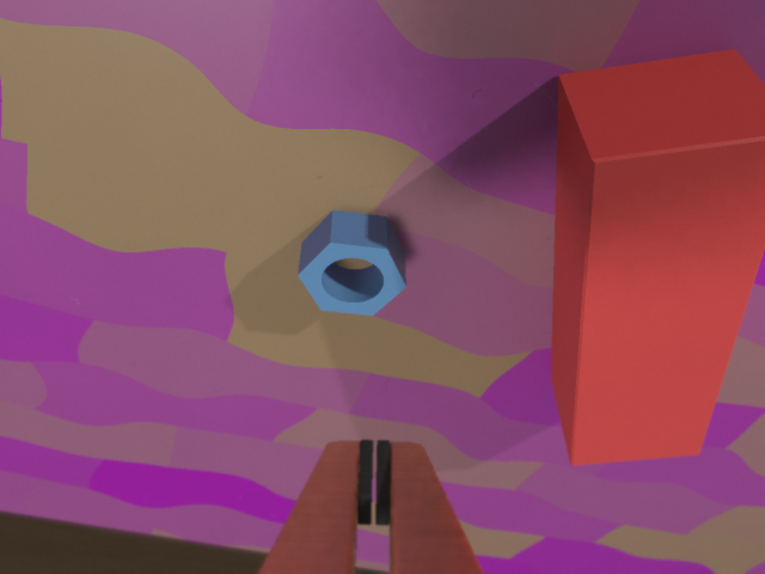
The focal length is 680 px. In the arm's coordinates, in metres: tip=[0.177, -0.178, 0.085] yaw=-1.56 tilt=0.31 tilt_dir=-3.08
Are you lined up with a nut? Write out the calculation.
Nut: at (353, 282)
Where the gripper would land: (375, 182)
Offset right in the picture ≈ -0.006 m
Offset up in the picture ≈ -0.031 m
Picture right, in the arm's axes = (cos(yaw), sin(yaw)) = (cos(-1.56), sin(-1.56)) = (0.011, -1.000)
Picture up, in the arm's axes = (-sin(yaw), cos(yaw)) = (1.000, 0.011)
Move = offset right · picture right + offset up · picture up = -0.006 · (0.011, -1.000) + (-0.031) · (1.000, 0.011) = (-0.031, 0.006) m
New position = tip + move = (0.177, -0.178) + (-0.031, 0.006) = (0.146, -0.172) m
Length of the move = √((-0.031)² + 0.006²) = 0.032 m
Lined up (within 0.02 m)? 0.032 ≥ 0.02, so no
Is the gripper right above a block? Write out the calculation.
Block: at (653, 249)
Where the gripper would land: (375, 182)
Offset right in the picture ≈ 0.060 m
Offset up in the picture ≈ 0.008 m, ignoring height (the point only appears below the landing spot because of the viewpoint)
Picture right, in the arm's axes = (cos(yaw), sin(yaw)) = (cos(-1.56), sin(-1.56)) = (0.011, -1.000)
Picture up, in the arm's axes = (-sin(yaw), cos(yaw)) = (1.000, 0.011)
Move = offset right · picture right + offset up · picture up = 0.060 · (0.011, -1.000) + 0.008 · (1.000, 0.011) = (0.009, -0.060) m
New position = tip + move = (0.177, -0.178) + (0.009, -0.060) = (0.186, -0.238) m
Length of the move = √(0.009² + (-0.060)²) = 0.061 m
Lined up (within 0.02 m)? 0.061 ≥ 0.02, so no
